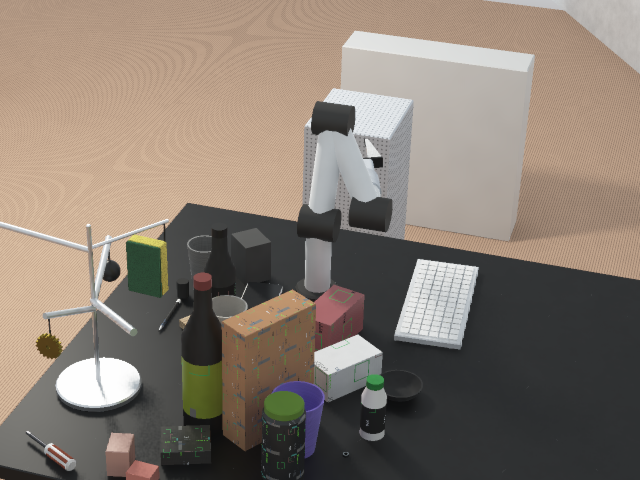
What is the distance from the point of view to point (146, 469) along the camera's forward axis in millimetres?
2210

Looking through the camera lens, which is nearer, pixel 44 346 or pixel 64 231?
pixel 44 346

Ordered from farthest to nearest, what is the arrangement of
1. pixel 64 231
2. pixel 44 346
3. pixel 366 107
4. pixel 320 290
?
pixel 64 231 → pixel 366 107 → pixel 320 290 → pixel 44 346

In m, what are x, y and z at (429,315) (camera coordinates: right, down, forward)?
(0.216, 0.149, 2.658)

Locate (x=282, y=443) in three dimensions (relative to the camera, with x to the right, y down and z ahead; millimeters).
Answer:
(-60, 327, 2165)

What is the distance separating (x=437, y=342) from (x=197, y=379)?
53.7cm

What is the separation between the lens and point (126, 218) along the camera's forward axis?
4.664 meters

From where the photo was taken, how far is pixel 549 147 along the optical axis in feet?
17.245

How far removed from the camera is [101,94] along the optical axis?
18.309ft

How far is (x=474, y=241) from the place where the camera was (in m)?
4.592

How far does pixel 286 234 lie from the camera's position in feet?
9.709

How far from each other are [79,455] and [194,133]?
3101 mm

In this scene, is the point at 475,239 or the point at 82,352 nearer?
the point at 82,352

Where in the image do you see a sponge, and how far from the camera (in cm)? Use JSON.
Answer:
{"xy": [147, 266], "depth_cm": 234.1}

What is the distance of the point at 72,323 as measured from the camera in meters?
4.083

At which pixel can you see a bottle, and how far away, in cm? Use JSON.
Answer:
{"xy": [373, 409], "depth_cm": 230.1}

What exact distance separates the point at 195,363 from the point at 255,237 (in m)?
0.555

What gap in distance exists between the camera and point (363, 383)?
8.092 ft

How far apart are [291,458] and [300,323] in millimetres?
230
